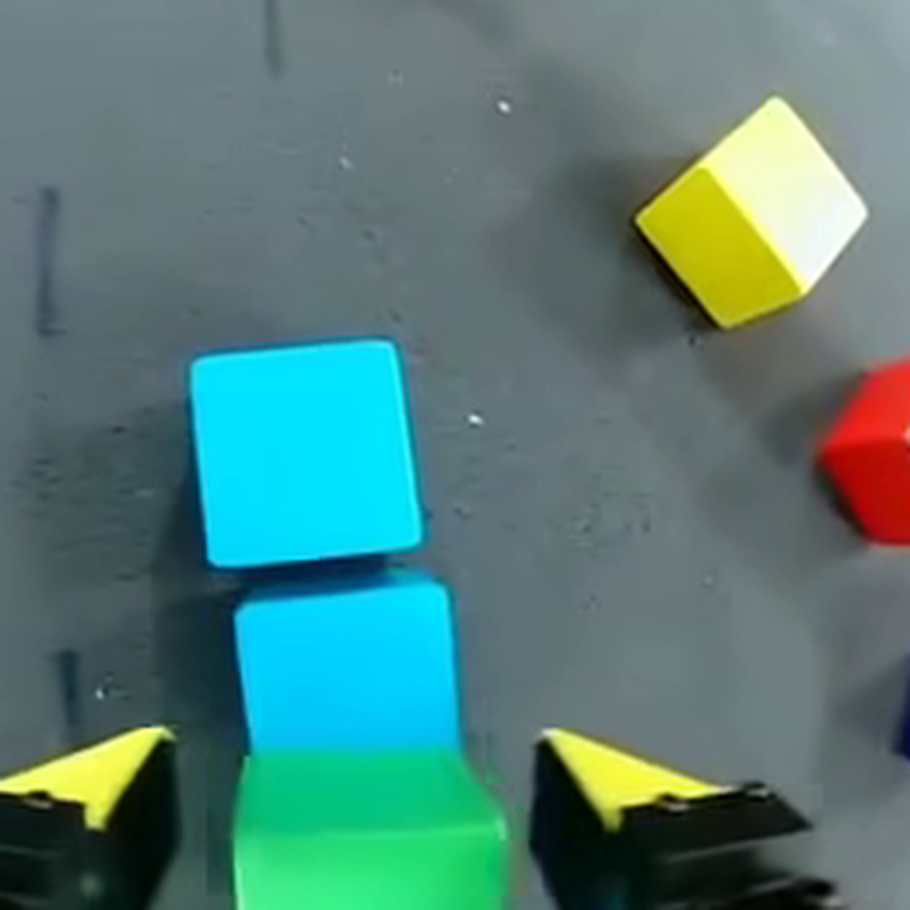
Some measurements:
- What would you say the width of the blue cube @ (306, 474) is? Use mm. A rough figure will do. Leave out the unit.
= 30
- Which sits closer to the camera, the yellow cube @ (764, 211) or the green cube @ (369, 852), in this frame?
= green cube
